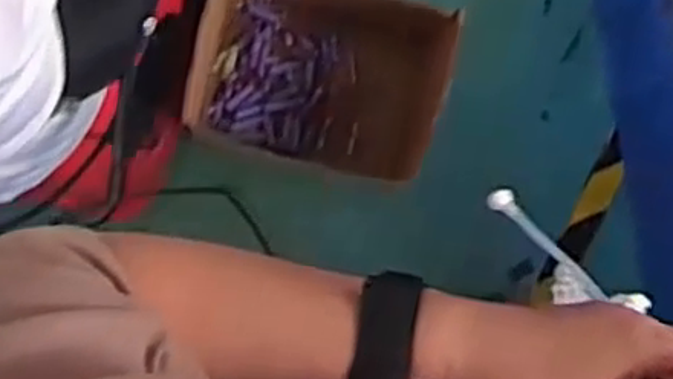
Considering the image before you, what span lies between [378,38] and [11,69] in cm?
79.5

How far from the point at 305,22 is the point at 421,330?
104.2cm

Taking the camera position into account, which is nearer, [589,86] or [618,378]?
[618,378]

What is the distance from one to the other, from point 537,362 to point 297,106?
1.040m

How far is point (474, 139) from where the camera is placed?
142.7 cm

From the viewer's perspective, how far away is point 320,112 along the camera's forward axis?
145.1 cm

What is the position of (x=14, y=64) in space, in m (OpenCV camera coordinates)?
(-0.224, -0.087, 0.698)

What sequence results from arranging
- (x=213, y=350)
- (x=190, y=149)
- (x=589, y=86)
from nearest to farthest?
(x=213, y=350), (x=190, y=149), (x=589, y=86)

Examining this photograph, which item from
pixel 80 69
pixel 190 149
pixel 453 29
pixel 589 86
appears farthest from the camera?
pixel 589 86

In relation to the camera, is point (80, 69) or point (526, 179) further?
point (526, 179)

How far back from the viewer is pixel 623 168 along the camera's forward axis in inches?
57.42

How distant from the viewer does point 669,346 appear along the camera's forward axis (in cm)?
43.0

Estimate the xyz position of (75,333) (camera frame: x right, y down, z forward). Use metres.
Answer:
(-0.094, 0.052, 0.363)

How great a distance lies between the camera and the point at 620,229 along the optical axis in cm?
144.1

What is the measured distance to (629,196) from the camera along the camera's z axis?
4.708 ft

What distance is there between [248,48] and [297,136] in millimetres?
145

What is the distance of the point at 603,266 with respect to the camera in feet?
4.747

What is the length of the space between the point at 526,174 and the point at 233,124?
16.80 inches

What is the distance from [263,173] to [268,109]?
0.128 metres

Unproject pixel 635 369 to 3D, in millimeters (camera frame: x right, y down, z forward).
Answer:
(127, 76, 430)

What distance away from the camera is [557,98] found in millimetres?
1470

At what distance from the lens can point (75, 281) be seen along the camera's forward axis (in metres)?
0.389

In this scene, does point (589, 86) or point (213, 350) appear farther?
point (589, 86)
